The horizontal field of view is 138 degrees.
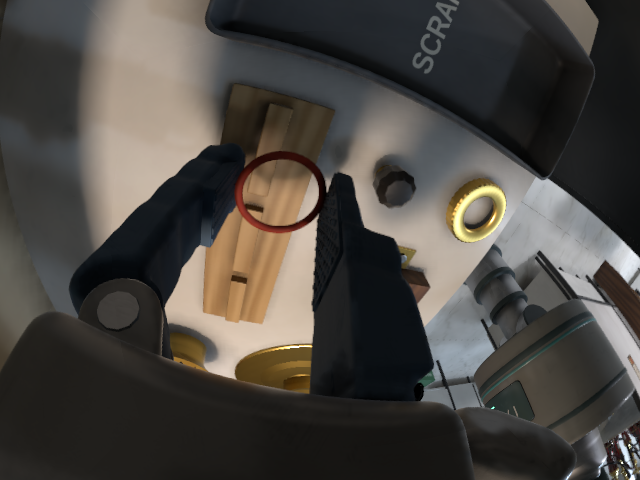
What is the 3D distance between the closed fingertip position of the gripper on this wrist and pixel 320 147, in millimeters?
40

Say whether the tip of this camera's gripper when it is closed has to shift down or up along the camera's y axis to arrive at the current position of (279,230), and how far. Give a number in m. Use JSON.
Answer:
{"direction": "down", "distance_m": 0.018}

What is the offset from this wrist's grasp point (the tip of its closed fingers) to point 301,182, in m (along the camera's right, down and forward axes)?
(-0.015, -0.015, 0.032)

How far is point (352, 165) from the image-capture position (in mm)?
175

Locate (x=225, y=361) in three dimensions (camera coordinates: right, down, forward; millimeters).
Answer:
(-129, 166, 322)

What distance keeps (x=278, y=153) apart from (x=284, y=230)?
43 millimetres

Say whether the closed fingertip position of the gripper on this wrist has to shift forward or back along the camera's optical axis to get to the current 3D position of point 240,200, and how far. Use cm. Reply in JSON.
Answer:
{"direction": "back", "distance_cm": 1.8}

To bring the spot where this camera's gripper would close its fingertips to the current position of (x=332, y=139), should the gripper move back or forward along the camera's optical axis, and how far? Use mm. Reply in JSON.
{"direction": "forward", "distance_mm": 21}

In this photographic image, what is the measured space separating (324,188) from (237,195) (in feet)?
0.140

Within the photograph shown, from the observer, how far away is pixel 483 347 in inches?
82.93

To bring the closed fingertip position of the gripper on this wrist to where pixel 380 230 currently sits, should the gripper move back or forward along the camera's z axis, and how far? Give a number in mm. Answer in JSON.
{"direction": "forward", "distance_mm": 67}

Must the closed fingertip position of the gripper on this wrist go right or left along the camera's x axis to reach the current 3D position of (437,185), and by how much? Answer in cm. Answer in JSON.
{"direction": "right", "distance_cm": 8.8}

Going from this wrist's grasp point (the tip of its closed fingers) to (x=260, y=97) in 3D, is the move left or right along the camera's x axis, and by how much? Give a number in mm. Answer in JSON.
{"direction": "left", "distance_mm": 37}

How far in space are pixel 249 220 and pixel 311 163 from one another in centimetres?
4.3

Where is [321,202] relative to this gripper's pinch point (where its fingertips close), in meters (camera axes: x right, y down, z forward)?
(-0.002, 0.005, -0.009)

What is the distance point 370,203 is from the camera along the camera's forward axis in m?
0.194

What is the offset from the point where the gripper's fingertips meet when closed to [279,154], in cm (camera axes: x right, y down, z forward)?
(-2.0, -1.5, -2.9)

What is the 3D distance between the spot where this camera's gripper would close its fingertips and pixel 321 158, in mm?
41

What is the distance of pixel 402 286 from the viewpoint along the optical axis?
0.071m

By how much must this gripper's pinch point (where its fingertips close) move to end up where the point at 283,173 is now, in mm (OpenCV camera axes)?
(-26, -20, 27)
